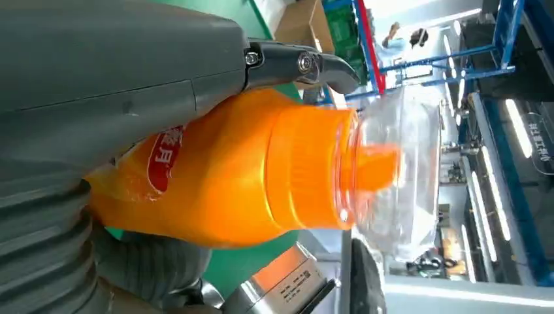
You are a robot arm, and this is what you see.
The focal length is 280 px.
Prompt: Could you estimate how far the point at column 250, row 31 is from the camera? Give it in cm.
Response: 65.6 cm

